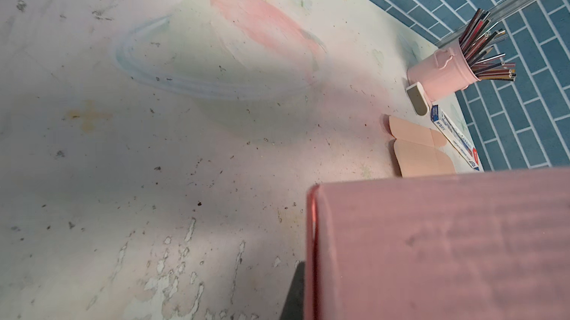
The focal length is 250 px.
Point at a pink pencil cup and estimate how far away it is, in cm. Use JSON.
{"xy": [443, 73], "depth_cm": 51.9}
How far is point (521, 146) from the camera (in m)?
0.693
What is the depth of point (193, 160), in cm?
21.8
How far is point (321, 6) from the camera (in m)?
0.444
